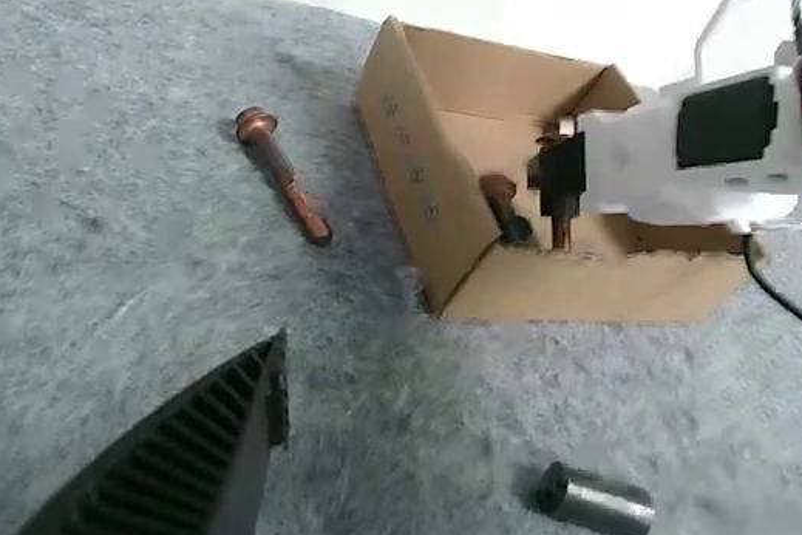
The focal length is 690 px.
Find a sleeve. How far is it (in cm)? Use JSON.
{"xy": [594, 497], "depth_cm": 23.1}
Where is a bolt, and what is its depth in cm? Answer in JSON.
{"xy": [285, 173], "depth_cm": 30.6}
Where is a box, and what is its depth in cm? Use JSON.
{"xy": [431, 173], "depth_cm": 29.3}
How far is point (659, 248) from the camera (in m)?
0.36
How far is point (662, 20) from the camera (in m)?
0.50
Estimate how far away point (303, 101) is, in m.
0.37
